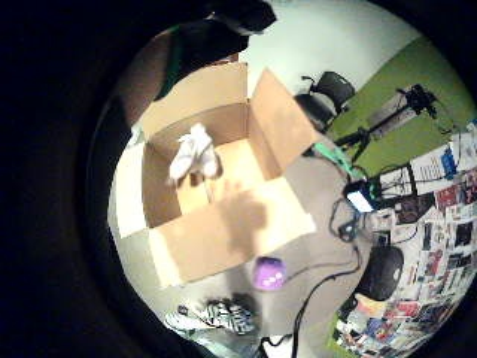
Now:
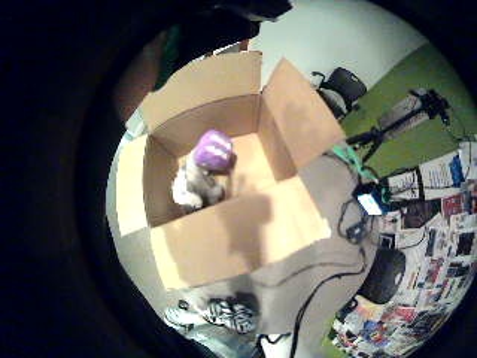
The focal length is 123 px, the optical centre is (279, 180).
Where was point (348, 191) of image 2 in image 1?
[337, 191]
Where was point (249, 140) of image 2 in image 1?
[240, 146]
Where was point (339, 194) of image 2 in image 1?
[329, 194]
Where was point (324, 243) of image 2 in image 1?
[317, 244]
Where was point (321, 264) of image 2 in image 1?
[316, 266]
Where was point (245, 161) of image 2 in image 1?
[236, 165]
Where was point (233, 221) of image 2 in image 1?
[224, 218]
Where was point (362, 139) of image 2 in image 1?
[352, 139]
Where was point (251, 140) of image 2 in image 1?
[241, 146]
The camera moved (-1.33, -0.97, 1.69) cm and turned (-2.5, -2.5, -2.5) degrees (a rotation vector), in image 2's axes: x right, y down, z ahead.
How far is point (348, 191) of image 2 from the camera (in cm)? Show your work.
Same point in image 1: (337, 191)
Lens distortion: too large to triangulate
Estimated depth ≈ 40.1 cm
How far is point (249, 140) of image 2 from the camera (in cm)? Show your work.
Same point in image 1: (240, 146)
Lens distortion: small
With the camera's turn undone = (240, 146) rotated by (2.5, 2.5, 2.5) degrees = (247, 139)
Parallax in x = 247 - 249 = -2 px, too small to triangulate
Estimated depth ≈ 34.2 cm
